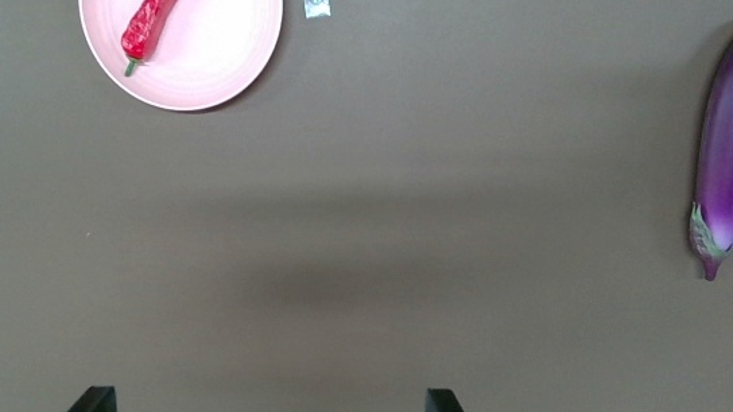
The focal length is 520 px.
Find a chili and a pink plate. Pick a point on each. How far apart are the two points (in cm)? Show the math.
Chili: pixel (142, 34), depth ≈ 50.1 cm
Pink plate: pixel (218, 35), depth ≈ 51.6 cm
Difference in the image plane ≈ 7.2 cm
Depth difference = 51.6 − 50.1 = 1.5 cm
Distance = √(difference in the image plane² + depth difference²) = √(7.2² + 1.5²) = 7.4 cm
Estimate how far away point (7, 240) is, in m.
0.587
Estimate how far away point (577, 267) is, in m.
0.536
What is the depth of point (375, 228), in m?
0.546
